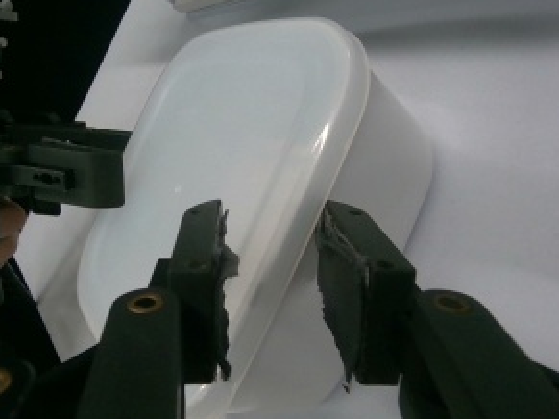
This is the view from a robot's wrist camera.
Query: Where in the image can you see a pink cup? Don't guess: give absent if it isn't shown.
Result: absent
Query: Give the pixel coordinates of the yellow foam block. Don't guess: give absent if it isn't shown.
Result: absent
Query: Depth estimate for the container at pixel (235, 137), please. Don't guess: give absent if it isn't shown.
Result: 129 millimetres
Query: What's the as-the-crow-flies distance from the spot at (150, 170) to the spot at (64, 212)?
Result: 277 millimetres
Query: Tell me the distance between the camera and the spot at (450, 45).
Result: 167 millimetres
